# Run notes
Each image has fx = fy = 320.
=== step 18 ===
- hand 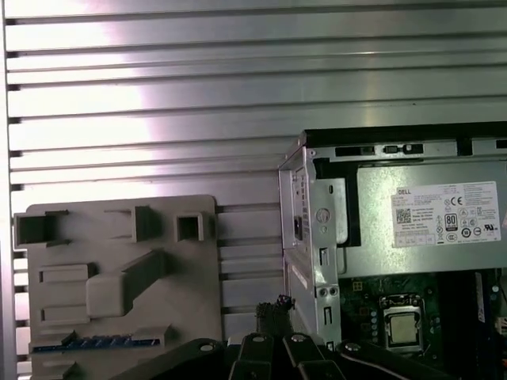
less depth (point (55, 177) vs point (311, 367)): point (311, 367)
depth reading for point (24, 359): 361mm
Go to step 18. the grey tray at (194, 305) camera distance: 361mm
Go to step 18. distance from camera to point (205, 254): 363mm
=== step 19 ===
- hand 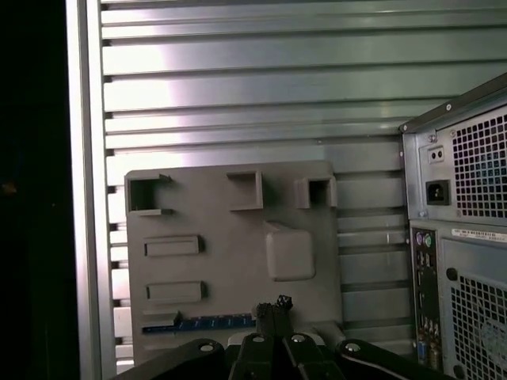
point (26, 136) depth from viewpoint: 1104mm
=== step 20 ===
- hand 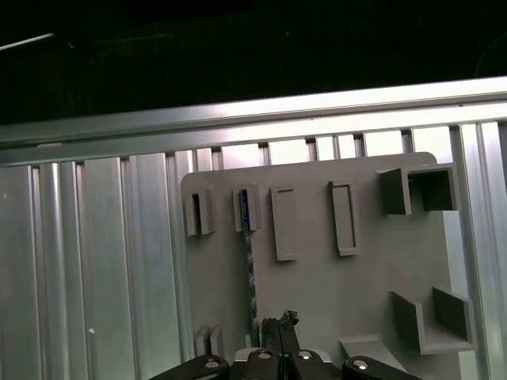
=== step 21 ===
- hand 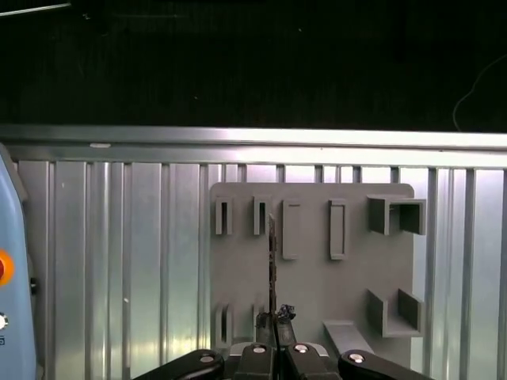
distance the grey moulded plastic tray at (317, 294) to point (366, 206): 102mm
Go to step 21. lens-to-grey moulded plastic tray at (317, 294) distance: 319mm
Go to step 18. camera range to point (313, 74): 379mm
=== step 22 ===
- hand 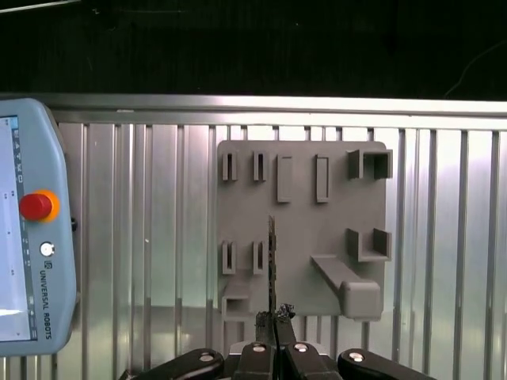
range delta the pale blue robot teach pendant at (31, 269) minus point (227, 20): -773mm
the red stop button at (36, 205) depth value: 330mm
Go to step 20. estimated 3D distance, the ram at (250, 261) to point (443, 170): 154mm
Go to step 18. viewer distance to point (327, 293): 202mm
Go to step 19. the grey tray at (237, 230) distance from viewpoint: 324mm
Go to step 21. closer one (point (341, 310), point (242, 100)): point (341, 310)
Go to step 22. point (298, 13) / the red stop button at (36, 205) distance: 1120mm
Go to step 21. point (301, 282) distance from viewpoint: 318mm
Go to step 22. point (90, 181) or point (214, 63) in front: point (90, 181)
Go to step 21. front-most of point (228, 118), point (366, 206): point (366, 206)
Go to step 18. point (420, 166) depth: 219mm
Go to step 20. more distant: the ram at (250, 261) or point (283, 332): the ram at (250, 261)
